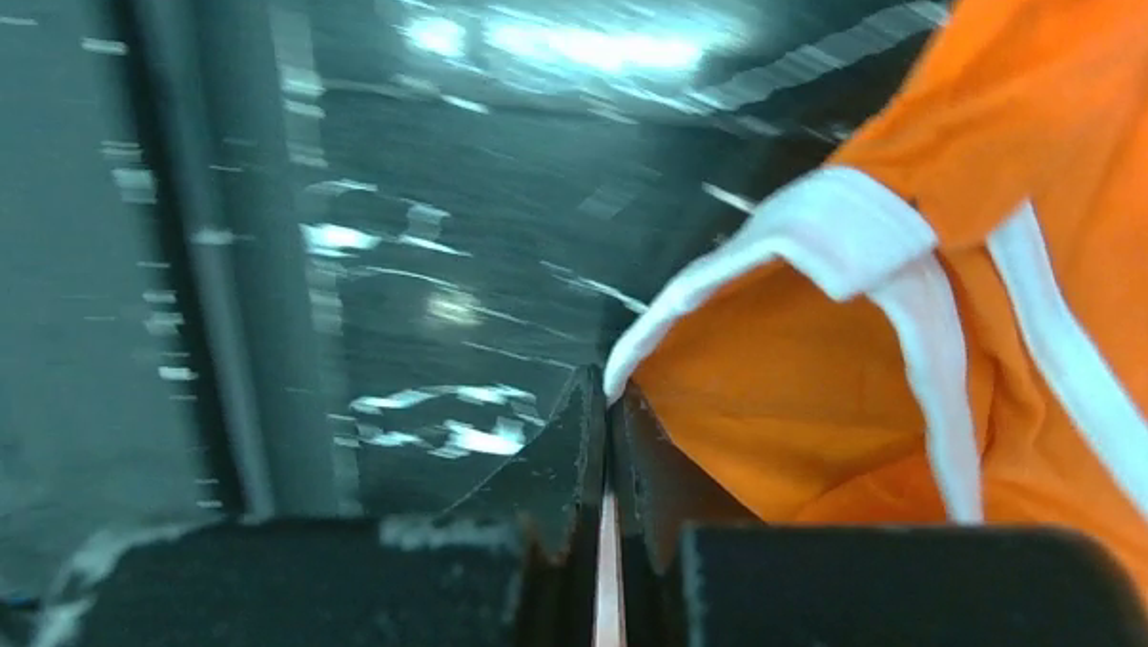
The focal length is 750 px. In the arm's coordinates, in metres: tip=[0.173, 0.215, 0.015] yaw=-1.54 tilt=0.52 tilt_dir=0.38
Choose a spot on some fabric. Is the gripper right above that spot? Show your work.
Fabric: at (1032, 195)
Where the gripper would land: (619, 372)
Offset right in the image ≈ 0.068 m
Offset up in the image ≈ 0.045 m
Image right, in the arm's axes = (cos(yaw), sin(yaw)) = (cos(-1.54), sin(-1.54)) = (0.031, -1.000)
Image up, in the arm's axes = (-sin(yaw), cos(yaw)) = (1.000, 0.031)
Move = offset right * image right + offset up * image up = 0.068 * (0.031, -1.000) + 0.045 * (1.000, 0.031) = (0.047, -0.067) m
Goal = tip + move = (0.173, 0.215) + (0.047, -0.067) = (0.220, 0.148) m
Length of the move = sqrt(0.047^2 + (-0.067)^2) = 0.082 m
Lined up (within 0.02 m)? 0.082 >= 0.02, so no
